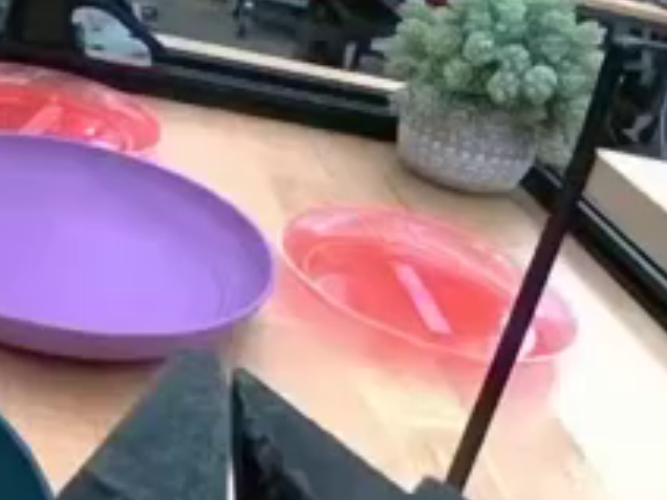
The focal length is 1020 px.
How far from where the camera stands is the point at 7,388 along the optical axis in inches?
14.49

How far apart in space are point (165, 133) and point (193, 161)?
0.047m

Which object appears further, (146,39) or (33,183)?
(146,39)

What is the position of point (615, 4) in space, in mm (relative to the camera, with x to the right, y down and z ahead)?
(799, -723, 3201)

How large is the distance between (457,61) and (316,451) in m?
0.596

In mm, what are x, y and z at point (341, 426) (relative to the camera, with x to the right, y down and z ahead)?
(1, 70, 420)

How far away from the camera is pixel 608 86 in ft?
1.066

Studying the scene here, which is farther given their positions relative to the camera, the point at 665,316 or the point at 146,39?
the point at 146,39

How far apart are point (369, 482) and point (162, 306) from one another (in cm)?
37.3

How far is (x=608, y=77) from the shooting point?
1.065 feet

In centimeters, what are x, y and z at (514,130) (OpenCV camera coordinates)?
(10.8, -7.6, 67.6)

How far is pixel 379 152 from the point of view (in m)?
0.760

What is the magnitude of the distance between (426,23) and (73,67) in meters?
0.243

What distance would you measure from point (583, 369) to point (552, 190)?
0.236 m

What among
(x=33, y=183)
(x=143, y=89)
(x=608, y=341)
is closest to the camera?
(x=33, y=183)

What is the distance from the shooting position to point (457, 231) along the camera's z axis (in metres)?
0.635

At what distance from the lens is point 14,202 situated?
481 millimetres

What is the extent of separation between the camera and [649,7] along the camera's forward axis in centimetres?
323.5

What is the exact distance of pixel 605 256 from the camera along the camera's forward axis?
0.678 m

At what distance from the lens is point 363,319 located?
1.639 feet

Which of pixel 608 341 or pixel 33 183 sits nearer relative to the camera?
pixel 33 183

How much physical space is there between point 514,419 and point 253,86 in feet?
1.238

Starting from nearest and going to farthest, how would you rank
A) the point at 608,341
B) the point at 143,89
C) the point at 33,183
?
the point at 33,183 < the point at 608,341 < the point at 143,89
